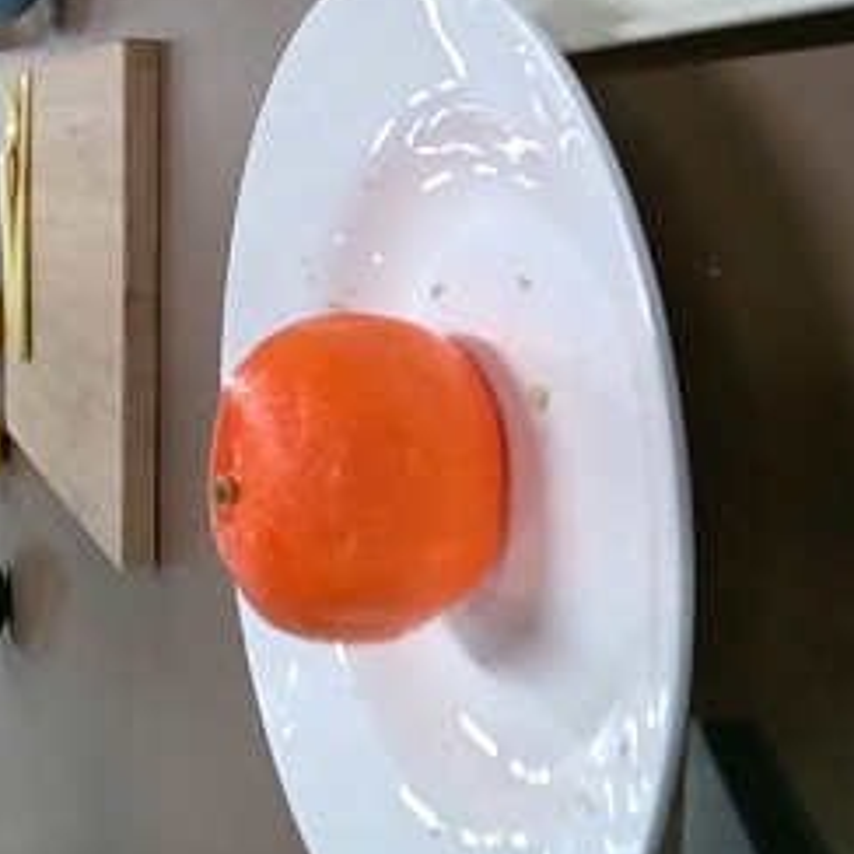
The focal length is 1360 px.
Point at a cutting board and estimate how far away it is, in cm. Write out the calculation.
Location: (85, 390)
Endpoints: (79, 519), (86, 50)
Span in pixels = √((86 − 79)² + (519 − 50)²) = 469 px
Actual span ≈ 23.4 cm
Depth = focal length × actual span / span in pixels = 1360 × 23.4 / 469 = 67.9 cm
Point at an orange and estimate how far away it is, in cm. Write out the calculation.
Location: (358, 425)
Endpoints: (358, 316), (358, 642)
Span in pixels = 642 − 316 = 326 px
Actual span ≈ 6.9 cm
Depth = focal length × actual span / span in pixels = 1360 × 6.9 / 326 = 28.8 cm
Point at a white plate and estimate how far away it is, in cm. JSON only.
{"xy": [474, 768], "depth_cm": 29.1}
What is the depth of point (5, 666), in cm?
100.2
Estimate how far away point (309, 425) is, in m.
0.28
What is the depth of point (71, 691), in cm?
78.5
